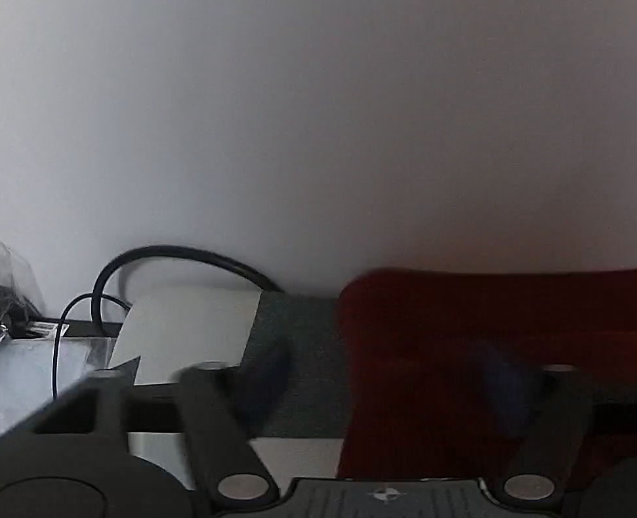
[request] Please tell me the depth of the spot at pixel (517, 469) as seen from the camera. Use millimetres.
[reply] 63 mm.
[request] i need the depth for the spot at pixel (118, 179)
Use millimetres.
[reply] 216 mm.
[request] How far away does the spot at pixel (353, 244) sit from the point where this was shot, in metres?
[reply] 0.203 m.
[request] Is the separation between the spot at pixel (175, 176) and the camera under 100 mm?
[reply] No.
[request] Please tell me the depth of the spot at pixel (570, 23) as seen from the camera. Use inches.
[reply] 4.7 in.
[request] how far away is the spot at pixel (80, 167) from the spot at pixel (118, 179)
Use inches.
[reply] 0.9 in.
